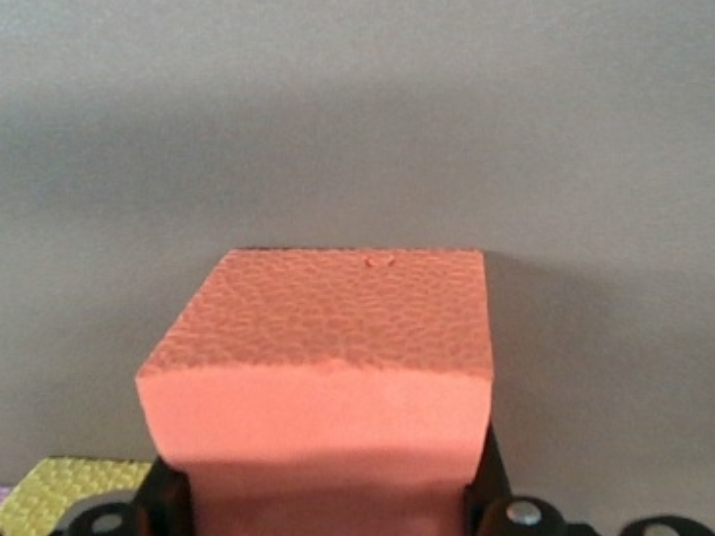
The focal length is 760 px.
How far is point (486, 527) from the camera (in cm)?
11.2
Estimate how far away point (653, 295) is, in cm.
17.2
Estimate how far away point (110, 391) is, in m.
0.20
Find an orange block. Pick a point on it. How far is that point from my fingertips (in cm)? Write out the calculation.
Where the fingertips would meet: pixel (335, 444), depth ≈ 16.4 cm
Orange block: pixel (317, 385), depth ≈ 11.4 cm
Ahead = object depth - fingertip depth = 11.4 - 16.4 = -5.0 cm
Right of the fingertips ≈ 0.1 cm
Down from the fingertips ≈ -2.7 cm
Distance = √(ahead² + right² + down²) = √((-5.0)² + 0.1² + (-2.7)²) = 5.7 cm
